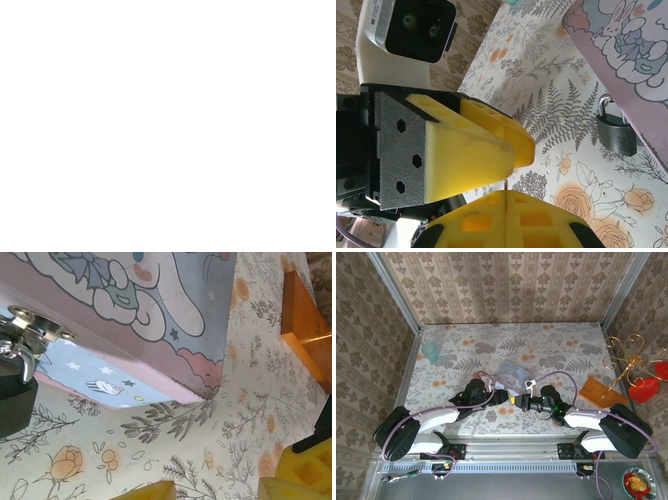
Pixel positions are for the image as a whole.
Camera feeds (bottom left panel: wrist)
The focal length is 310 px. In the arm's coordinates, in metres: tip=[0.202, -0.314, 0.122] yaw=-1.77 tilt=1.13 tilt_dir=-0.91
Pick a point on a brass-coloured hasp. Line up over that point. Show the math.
Brass-coloured hasp: at (33, 326)
Going straight down, the gripper lands at: (47, 489)
Error right in the picture ≈ -0.043 m
Error up in the picture ≈ 0.055 m
Picture right, in the arm's axes = (cos(yaw), sin(yaw)) = (cos(-1.77), sin(-1.77)) = (-0.198, -0.980)
Picture up, in the arm's axes = (-sin(yaw), cos(yaw)) = (0.980, -0.198)
Move = error right * picture right + error up * picture up = -0.043 * (-0.198, -0.980) + 0.055 * (0.980, -0.198) = (0.062, 0.031) m
Goal = tip + move = (0.202, -0.314) + (0.062, 0.031) = (0.264, -0.283) m
Distance to move = sqrt(0.062^2 + 0.031^2) = 0.069 m
Lined up already (within 0.02 m)? 0.069 >= 0.02, so no
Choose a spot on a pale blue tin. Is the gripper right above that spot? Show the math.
Pale blue tin: at (116, 266)
Going straight down, the gripper lands at: (47, 489)
Error right in the picture ≈ -0.024 m (measured parallel to the ground, though from here the point appears right of the landing spot)
Error up in the picture ≈ 0.083 m
Picture right, in the arm's axes = (cos(yaw), sin(yaw)) = (cos(-1.77), sin(-1.77)) = (-0.198, -0.980)
Picture up, in the arm's axes = (-sin(yaw), cos(yaw)) = (0.980, -0.198)
Move = error right * picture right + error up * picture up = -0.024 * (-0.198, -0.980) + 0.083 * (0.980, -0.198) = (0.086, 0.007) m
Goal = tip + move = (0.202, -0.314) + (0.086, 0.007) = (0.288, -0.307) m
Distance to move = sqrt(0.086^2 + 0.007^2) = 0.086 m
Lined up (within 0.02 m)? 0.086 >= 0.02, so no
